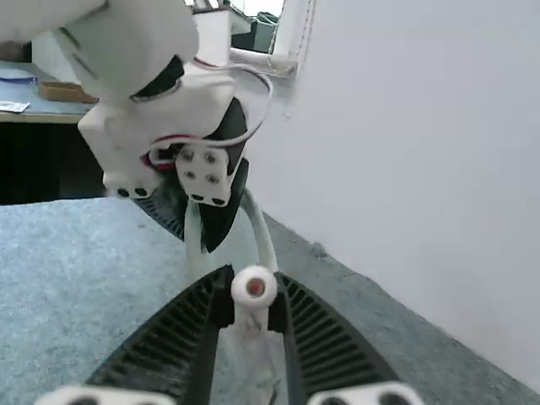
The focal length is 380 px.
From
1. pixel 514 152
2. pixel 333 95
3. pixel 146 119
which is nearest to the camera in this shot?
pixel 146 119

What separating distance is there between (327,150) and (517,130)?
255 millimetres

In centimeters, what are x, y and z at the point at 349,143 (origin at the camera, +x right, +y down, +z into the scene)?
(10.6, -8.8, 56.0)

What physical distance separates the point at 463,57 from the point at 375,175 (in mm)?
178

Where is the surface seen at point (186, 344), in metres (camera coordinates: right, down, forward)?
(-0.022, 0.034, 0.092)

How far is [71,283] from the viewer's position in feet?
1.25

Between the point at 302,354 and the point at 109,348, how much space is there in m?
0.29

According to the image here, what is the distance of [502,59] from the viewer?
41.0 centimetres

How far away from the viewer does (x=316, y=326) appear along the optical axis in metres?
0.10

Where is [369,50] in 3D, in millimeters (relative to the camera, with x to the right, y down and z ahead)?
(125, -209, 521)

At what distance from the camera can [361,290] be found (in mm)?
474

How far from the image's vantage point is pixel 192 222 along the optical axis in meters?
0.20

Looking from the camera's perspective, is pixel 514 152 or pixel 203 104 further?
pixel 514 152

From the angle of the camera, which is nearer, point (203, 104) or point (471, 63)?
point (203, 104)

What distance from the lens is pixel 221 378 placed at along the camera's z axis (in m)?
0.32

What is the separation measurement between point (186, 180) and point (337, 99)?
0.43 metres

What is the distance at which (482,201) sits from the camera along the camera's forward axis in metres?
0.44

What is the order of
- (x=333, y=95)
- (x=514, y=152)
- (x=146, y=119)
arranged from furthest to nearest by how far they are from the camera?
(x=333, y=95) > (x=514, y=152) > (x=146, y=119)

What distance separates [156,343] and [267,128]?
23.96 inches

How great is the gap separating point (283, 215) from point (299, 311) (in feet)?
1.85

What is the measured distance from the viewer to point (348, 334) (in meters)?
0.10

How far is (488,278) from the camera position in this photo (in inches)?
17.49

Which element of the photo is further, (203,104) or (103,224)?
(103,224)
